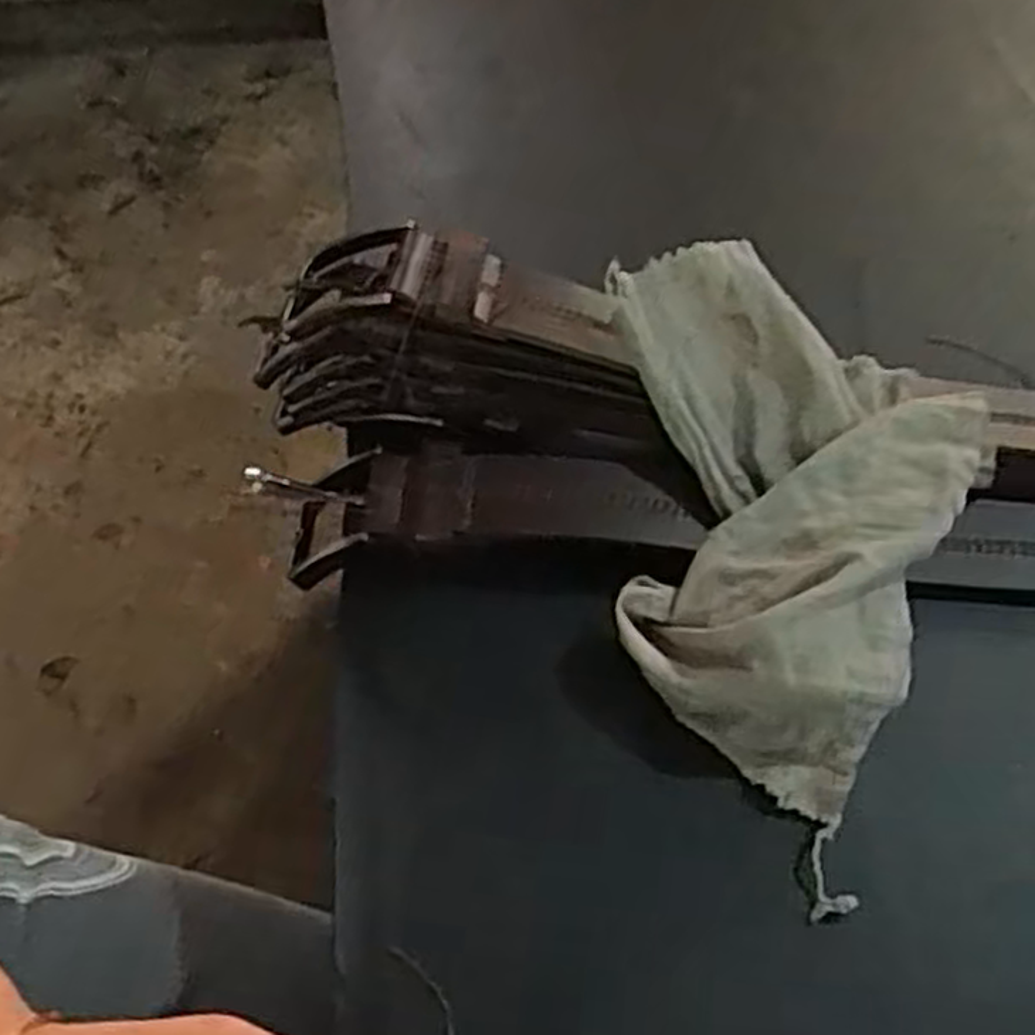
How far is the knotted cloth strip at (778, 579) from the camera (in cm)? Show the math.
Edge pixels: (800, 309), (813, 922)
True size ≈ 21.0 cm
Size in the image = sqrt((813 - 800)^2 + (922 - 309)^2) = 613 px
Focal length ≈ 1090 px
Depth = focal length * true size / size in the image = 1090 * 21.0 / 613 = 37.3 cm
